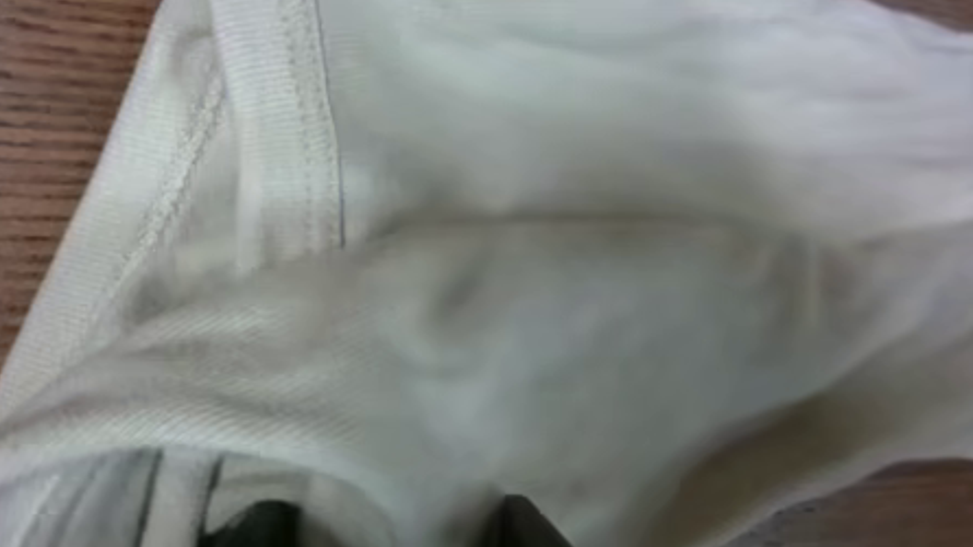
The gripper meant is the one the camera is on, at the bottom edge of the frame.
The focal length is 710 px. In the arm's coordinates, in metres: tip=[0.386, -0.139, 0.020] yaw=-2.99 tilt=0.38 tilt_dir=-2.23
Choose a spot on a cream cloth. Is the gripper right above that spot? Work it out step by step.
Cream cloth: pixel (615, 246)
Going straight down, the gripper lands at: (375, 493)
Error right in the picture: about 0.046 m
Error up in the picture: about 0.034 m
Picture right, in the arm's axes = (cos(yaw), sin(yaw)) = (cos(-2.99), sin(-2.99)) = (-0.989, -0.151)
Picture up, in the arm's axes = (-sin(yaw), cos(yaw)) = (0.151, -0.989)
Move = error right * picture right + error up * picture up = 0.046 * (-0.989, -0.151) + 0.034 * (0.151, -0.989) = (-0.040, -0.041) m
Goal = tip + move = (0.386, -0.139) + (-0.040, -0.041) = (0.346, -0.180) m
Length of the move = sqrt((-0.040)^2 + (-0.041)^2) = 0.057 m
Lined up (within 0.02 m)? 0.057 >= 0.02, so no
